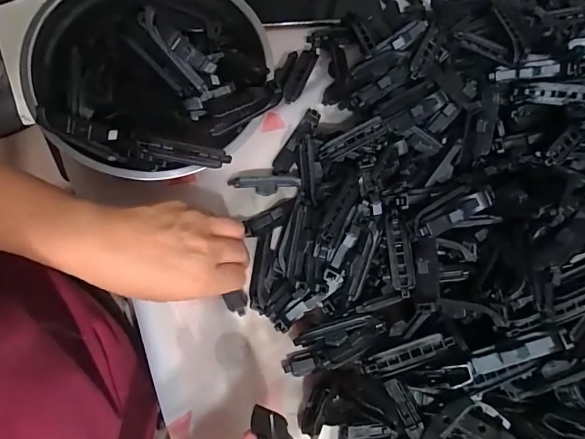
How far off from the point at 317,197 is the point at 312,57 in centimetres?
16.4

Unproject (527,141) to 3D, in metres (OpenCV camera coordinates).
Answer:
(0.223, -0.074, 0.397)

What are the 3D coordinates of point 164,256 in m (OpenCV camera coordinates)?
(-0.086, 0.025, 0.281)

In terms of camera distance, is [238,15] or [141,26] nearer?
[141,26]

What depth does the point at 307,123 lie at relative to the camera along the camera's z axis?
1.386 ft

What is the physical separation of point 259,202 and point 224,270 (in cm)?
10.9

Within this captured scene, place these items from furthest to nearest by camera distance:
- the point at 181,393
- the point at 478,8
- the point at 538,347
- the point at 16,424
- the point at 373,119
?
the point at 478,8 → the point at 373,119 → the point at 181,393 → the point at 538,347 → the point at 16,424

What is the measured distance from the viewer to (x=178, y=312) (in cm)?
36.7

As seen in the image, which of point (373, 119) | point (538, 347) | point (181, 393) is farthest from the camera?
point (373, 119)

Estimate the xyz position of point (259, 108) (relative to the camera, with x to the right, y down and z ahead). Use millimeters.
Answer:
(-29, -96, 361)

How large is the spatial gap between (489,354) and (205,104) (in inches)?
12.08

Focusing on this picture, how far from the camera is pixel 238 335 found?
36.0 cm

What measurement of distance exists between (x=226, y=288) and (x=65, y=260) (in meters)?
0.11

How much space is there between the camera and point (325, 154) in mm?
388

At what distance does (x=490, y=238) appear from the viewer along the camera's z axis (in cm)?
35.3

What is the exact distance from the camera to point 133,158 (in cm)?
34.1

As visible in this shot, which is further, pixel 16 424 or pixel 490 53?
pixel 490 53

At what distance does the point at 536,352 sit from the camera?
1.028 feet

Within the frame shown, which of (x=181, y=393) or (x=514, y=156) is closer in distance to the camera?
(x=181, y=393)

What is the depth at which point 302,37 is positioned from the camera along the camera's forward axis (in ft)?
1.49

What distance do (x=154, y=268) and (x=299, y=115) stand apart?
0.742ft

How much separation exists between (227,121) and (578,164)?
31.8 centimetres

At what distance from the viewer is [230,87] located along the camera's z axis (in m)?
0.37
